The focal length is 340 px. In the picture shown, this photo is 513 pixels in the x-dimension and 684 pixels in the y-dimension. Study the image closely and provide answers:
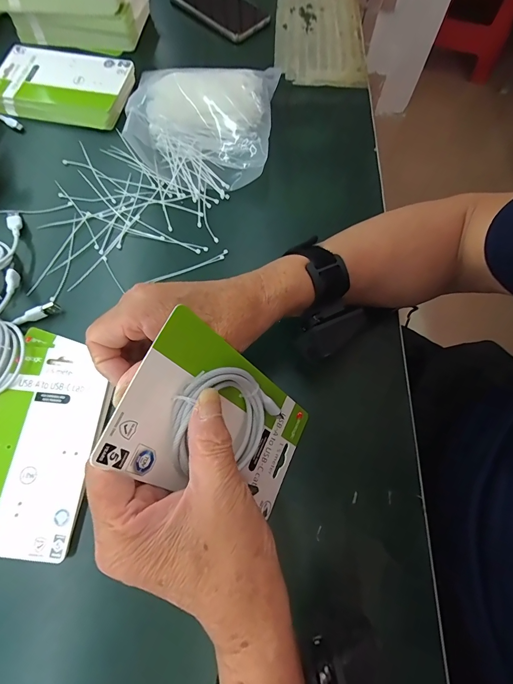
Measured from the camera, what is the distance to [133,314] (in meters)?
0.218

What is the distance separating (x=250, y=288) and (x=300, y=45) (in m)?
0.459

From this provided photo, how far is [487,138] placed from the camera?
1.362 meters

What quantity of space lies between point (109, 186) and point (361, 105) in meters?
0.333

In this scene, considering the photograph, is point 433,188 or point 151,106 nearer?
point 151,106

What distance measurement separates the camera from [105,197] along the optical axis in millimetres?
407

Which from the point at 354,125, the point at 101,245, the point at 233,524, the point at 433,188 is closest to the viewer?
the point at 233,524

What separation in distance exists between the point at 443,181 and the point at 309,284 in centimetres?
173.3

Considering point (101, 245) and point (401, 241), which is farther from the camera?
point (101, 245)

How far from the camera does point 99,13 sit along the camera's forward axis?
0.446 metres

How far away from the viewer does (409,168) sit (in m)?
1.580

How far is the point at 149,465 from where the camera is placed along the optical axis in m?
0.201

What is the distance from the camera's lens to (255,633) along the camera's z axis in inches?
6.82

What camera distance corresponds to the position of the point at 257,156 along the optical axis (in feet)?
1.280

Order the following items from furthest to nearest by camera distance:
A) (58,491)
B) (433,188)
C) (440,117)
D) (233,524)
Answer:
(433,188) > (440,117) > (58,491) > (233,524)

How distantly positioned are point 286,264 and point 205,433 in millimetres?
146

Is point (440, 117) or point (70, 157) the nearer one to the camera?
point (70, 157)

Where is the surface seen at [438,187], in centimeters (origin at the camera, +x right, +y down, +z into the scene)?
(87.1, -74.3, 164.0)

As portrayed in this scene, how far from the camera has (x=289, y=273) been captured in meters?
0.264

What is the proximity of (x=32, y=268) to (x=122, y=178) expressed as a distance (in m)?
0.150

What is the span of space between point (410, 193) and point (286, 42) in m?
1.431

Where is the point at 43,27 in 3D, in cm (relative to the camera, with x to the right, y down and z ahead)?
(-29.5, -43.4, 47.2)

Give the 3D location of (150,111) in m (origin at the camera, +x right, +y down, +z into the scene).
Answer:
(-0.131, -0.285, 0.422)
